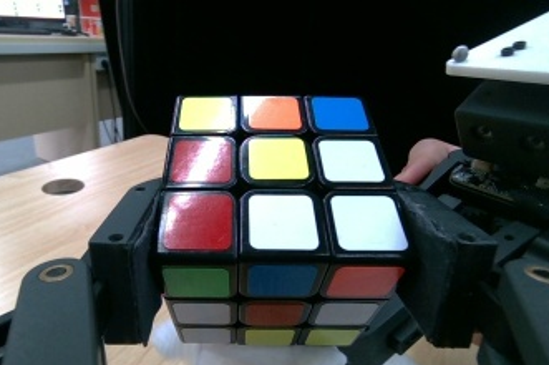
Side to side, the width of the multicoloured plastic puzzle cube @ (282,244) is about 56 mm.
The range from the camera to the multicoloured plastic puzzle cube @ (282,244) is 79 mm.
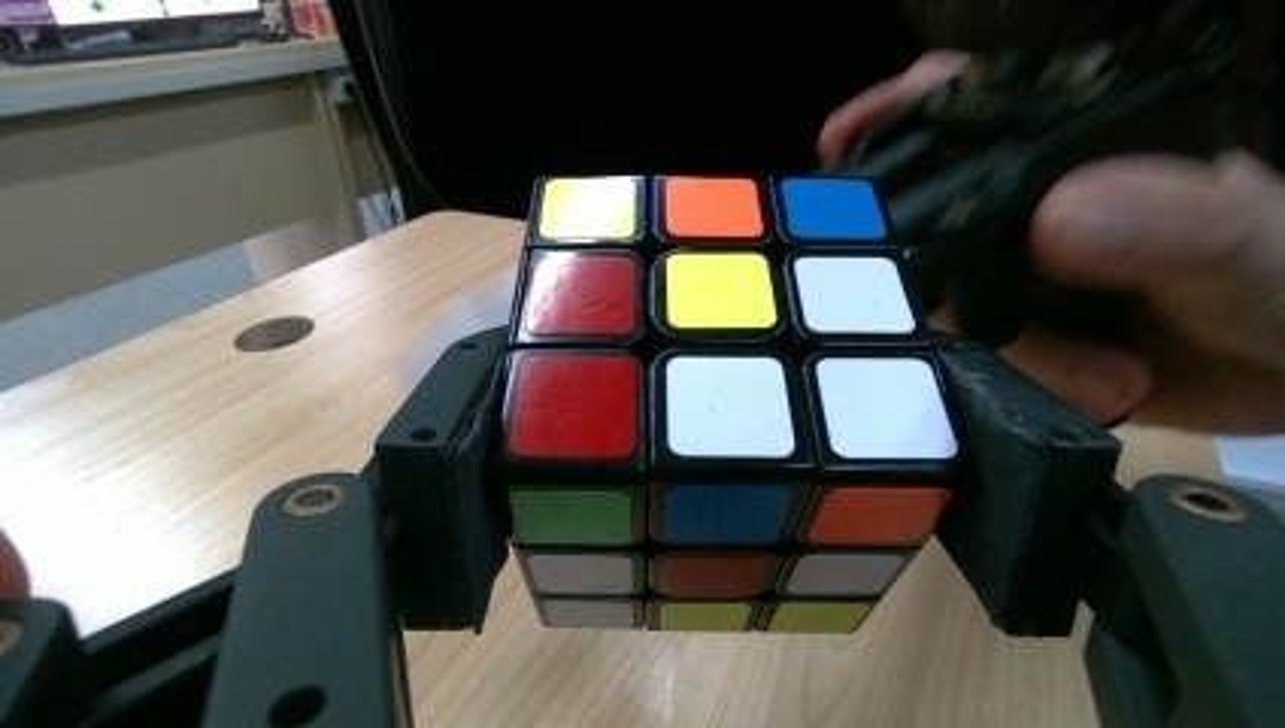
The range from the camera to the multicoloured plastic puzzle cube @ (728,456) is 78 mm.
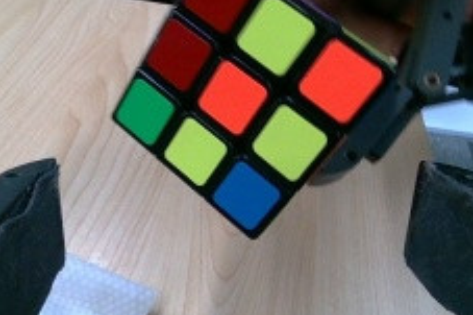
The range from the camera to the multicoloured puzzle cube @ (255,84) is 120 mm.
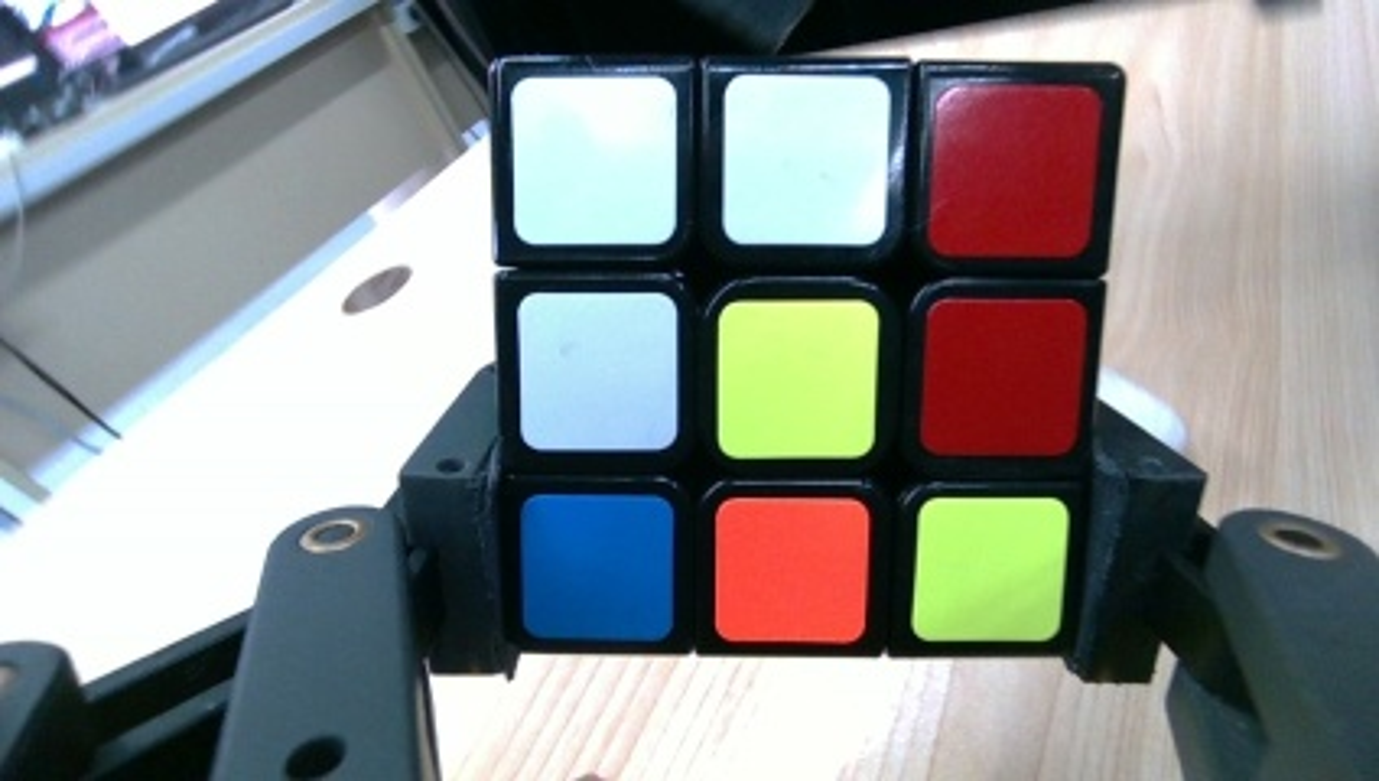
The range from the camera to the multicoloured puzzle cube @ (801,235) is 70 mm.
